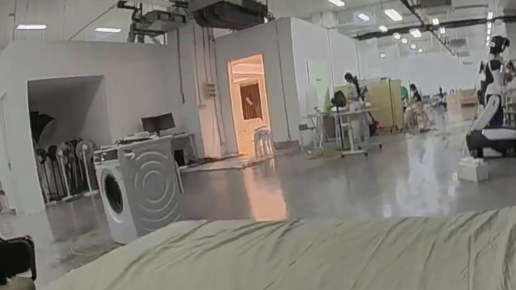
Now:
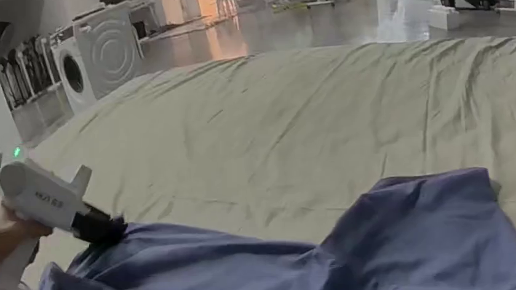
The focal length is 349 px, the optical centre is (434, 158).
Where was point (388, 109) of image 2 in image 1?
out of view
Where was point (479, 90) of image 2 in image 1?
[515, 272]
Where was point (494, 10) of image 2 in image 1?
out of view
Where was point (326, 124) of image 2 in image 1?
out of view
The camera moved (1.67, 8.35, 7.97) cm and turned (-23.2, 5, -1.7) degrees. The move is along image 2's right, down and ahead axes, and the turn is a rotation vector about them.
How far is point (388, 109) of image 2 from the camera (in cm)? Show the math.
Match in image 1: out of view, so can't triangulate
Depth by eye ≈ 63.8 cm
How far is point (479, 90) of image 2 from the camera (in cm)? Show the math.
Match in image 1: (515, 272)
Lens distortion: too large to triangulate
Depth by eye ≈ 69.2 cm
